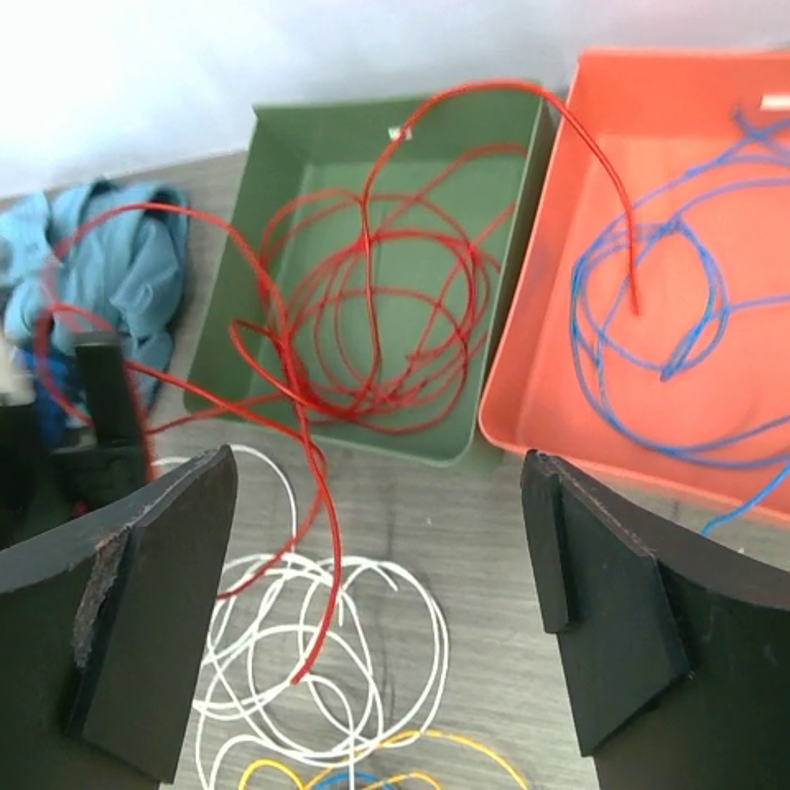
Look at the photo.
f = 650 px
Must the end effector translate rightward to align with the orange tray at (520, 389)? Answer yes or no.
Yes.
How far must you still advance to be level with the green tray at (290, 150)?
Around 32.2 centimeters.
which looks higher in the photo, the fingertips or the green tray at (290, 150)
The green tray at (290, 150).
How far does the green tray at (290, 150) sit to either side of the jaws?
Left: 6.6 centimeters.
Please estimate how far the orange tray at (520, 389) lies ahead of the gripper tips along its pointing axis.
Around 14.0 centimeters.
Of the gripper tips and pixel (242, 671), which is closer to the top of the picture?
The gripper tips.
